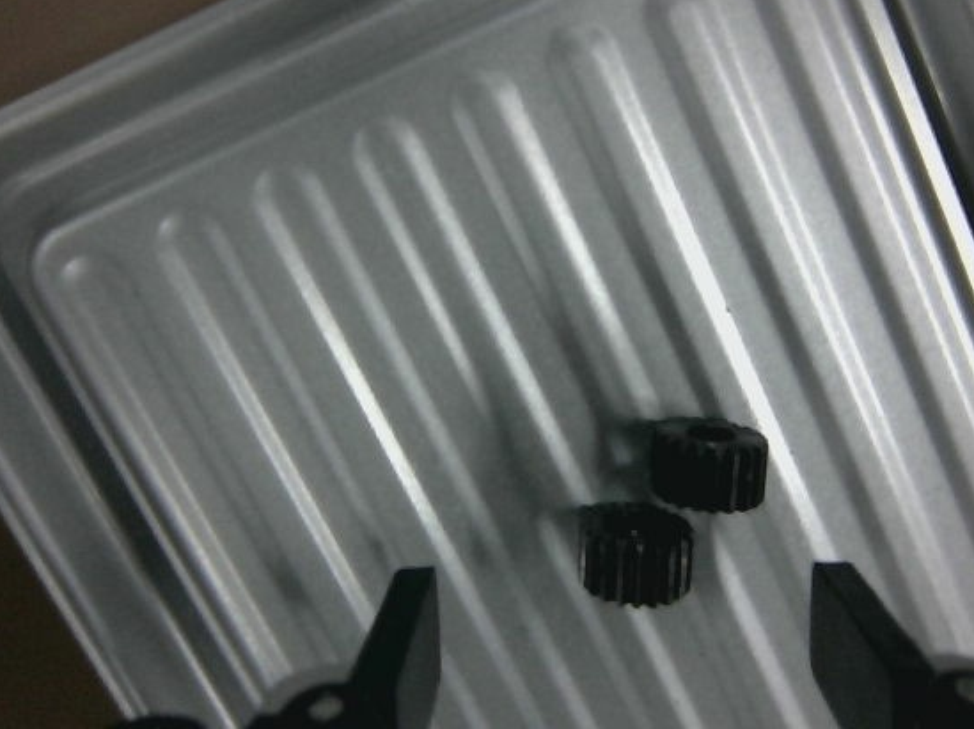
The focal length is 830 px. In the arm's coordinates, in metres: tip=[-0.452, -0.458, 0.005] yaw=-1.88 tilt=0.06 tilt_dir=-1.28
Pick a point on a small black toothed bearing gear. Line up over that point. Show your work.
Small black toothed bearing gear: pixel (708, 462)
Spot straight below the gripper: (621, 600)
Offset right in the image ~ 0.015 m
Offset up in the image ~ 0.029 m
Image right, in the arm's axes = (cos(yaw), sin(yaw)) = (cos(-1.88), sin(-1.88)) = (-0.304, -0.953)
Image up, in the arm's axes = (-sin(yaw), cos(yaw)) = (0.953, -0.304)
Move = offset right * image right + offset up * image up = 0.015 * (-0.304, -0.953) + 0.029 * (0.953, -0.304) = (0.023, -0.023) m
Target = tip + move = (-0.452, -0.458) + (0.023, -0.023) = (-0.429, -0.481) m
Length of the move = sqrt(0.023**2 + (-0.023)**2) = 0.033 m
Lined up already (within 0.02 m)? 0.033 >= 0.02, so no
